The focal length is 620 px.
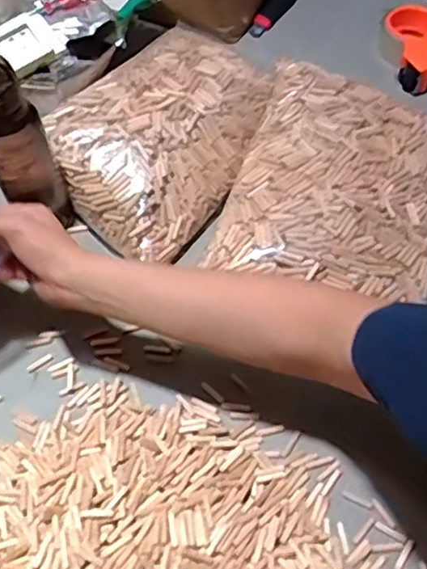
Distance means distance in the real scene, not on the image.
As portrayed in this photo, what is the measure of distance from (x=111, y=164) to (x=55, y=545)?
1.312 feet

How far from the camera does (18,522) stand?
589 millimetres

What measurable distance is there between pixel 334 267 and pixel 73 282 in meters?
0.278

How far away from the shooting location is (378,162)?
2.377ft

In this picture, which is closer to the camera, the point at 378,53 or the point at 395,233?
the point at 395,233

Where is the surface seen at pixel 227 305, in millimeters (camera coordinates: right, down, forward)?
(11, 17, 496)

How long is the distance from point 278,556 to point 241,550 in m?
0.033

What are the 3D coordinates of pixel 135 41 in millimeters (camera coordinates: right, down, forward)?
(-132, -410, 1027)

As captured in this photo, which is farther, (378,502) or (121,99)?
(121,99)

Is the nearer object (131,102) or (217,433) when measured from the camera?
(217,433)

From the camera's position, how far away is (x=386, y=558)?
581mm

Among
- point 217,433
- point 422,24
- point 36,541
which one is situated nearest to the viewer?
point 36,541

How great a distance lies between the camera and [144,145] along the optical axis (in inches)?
28.69

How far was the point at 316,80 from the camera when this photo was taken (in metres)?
0.776

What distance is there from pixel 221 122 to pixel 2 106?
27.3 centimetres

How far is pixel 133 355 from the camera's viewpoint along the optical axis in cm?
69.0

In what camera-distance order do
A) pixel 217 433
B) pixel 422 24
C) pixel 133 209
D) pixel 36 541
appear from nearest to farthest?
pixel 36 541 → pixel 217 433 → pixel 133 209 → pixel 422 24

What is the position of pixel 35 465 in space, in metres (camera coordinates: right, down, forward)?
(-0.172, 0.175, 0.621)

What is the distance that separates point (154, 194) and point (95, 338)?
0.582 ft

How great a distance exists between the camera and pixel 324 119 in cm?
74.2

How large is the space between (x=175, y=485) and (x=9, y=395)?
203mm

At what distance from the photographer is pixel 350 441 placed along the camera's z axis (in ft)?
2.053

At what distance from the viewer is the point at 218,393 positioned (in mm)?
670
